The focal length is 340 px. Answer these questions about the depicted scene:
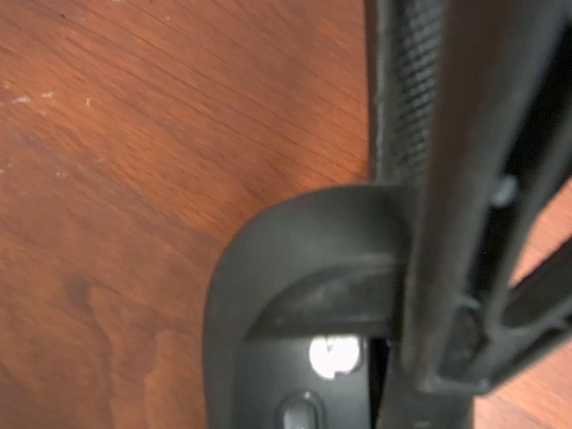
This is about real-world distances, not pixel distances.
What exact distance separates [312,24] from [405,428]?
128mm

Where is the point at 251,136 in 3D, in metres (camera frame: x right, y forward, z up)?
(-0.010, 0.123, 0.024)

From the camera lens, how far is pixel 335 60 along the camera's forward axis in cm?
12.9

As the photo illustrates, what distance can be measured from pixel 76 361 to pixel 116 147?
2.41 inches

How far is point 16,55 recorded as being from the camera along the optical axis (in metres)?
0.14

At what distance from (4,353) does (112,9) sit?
107 mm

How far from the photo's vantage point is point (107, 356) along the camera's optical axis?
106 millimetres

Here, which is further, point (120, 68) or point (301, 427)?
point (120, 68)

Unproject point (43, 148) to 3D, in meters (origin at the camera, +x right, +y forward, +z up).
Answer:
(-0.072, 0.125, 0.018)

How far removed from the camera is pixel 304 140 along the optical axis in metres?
0.12

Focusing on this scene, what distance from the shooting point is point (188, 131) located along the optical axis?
12.4cm

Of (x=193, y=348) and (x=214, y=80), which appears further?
(x=214, y=80)

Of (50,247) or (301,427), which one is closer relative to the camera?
(301,427)

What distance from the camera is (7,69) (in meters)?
0.13

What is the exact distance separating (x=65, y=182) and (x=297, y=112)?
75mm

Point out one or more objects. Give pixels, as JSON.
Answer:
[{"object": "black mouse", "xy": [241, 416]}, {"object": "silver contact", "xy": [333, 358]}]

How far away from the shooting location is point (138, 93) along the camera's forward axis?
0.13 meters

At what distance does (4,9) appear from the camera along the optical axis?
14.0 centimetres
